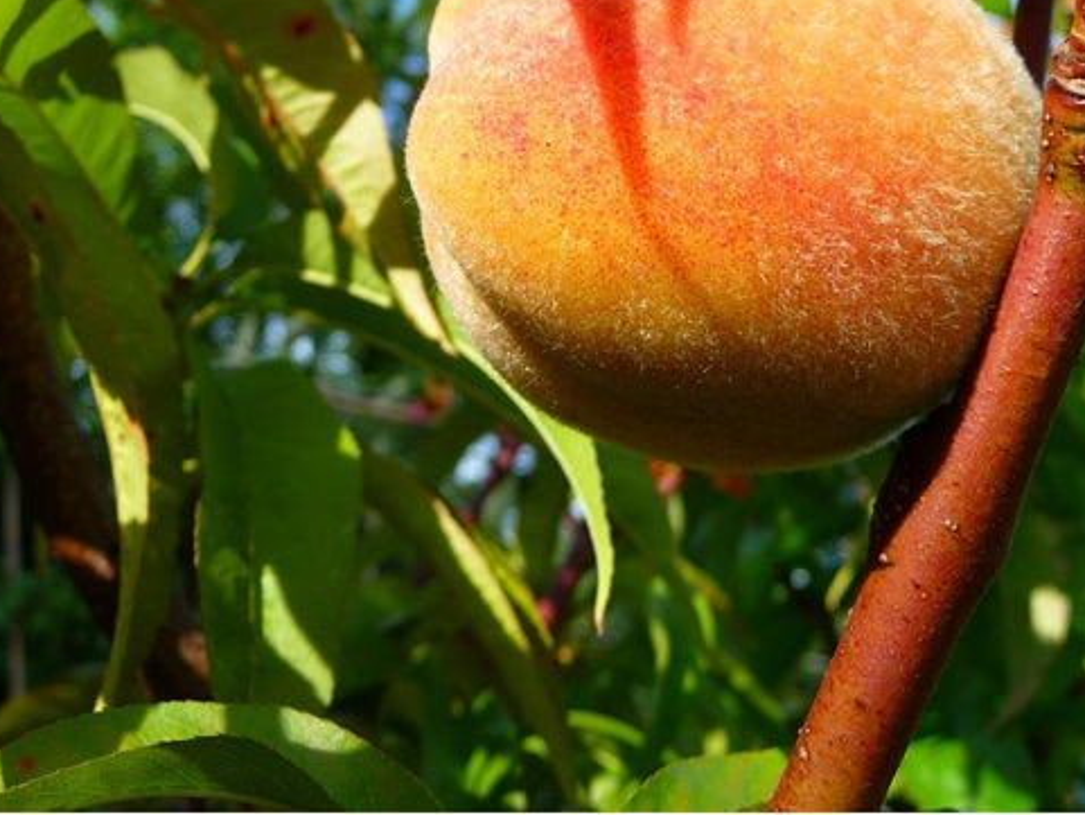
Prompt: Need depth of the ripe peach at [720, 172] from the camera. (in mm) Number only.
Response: 226

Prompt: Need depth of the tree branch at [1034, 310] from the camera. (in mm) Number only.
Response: 217

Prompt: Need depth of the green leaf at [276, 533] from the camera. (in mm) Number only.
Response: 311

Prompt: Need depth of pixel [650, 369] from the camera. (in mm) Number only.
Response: 231

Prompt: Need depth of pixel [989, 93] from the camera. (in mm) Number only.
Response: 237

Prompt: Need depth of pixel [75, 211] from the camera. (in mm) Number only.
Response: 311

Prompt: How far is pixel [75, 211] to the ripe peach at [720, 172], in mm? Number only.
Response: 121

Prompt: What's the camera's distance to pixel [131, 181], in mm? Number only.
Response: 329

